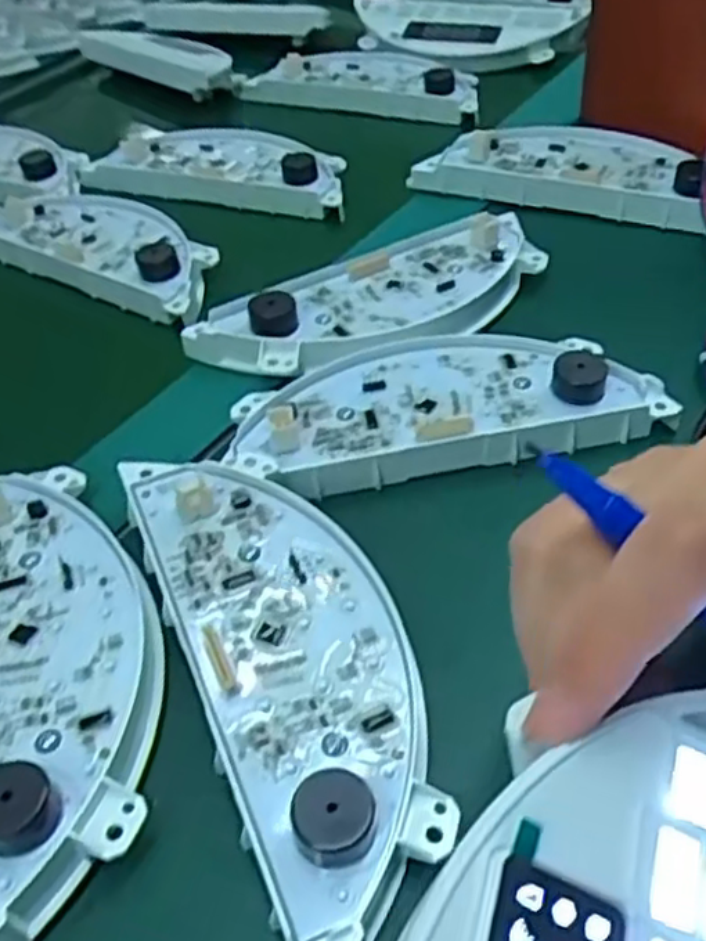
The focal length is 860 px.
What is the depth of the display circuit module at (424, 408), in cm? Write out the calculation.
Edges: (221, 460), (658, 379)
Physical size ≈ 18.1 cm
Apparent size = √((658 − 221)² + (460 − 379)²) = 444 px
Depth = focal length × physical size ÷ apparent size = 860 × 18.1 ÷ 444 = 35.1 cm
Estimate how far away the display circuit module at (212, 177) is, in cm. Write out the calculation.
Edges: (82, 164), (344, 202)
Physical size ≈ 16.5 cm
Apparent size = √((344 − 82)² + (202 − 164)²) = 265 px
Depth = focal length × physical size ÷ apparent size = 860 × 16.5 ÷ 265 = 53.5 cm
